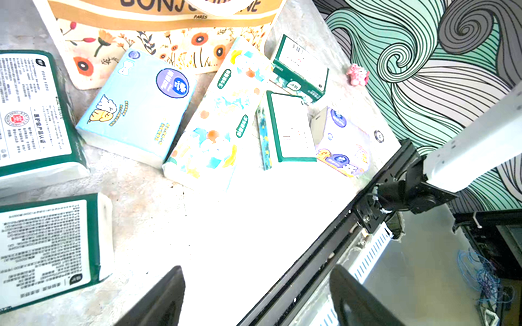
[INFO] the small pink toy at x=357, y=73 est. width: 2.8 inches.
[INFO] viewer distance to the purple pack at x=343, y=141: 15.5 inches.
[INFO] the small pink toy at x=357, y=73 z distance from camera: 22.2 inches.
